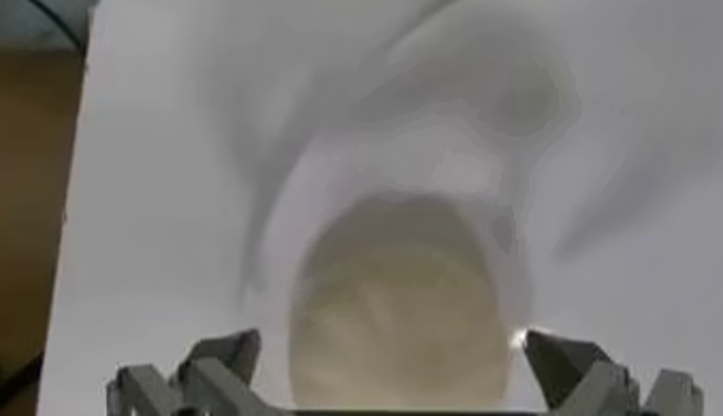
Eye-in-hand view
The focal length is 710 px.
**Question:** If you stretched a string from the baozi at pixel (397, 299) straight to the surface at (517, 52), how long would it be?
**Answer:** 9.6 centimetres

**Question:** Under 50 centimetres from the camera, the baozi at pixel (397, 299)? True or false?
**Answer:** true

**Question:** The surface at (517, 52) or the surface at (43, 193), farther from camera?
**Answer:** the surface at (43, 193)

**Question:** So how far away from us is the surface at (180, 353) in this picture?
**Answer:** 28.1 centimetres

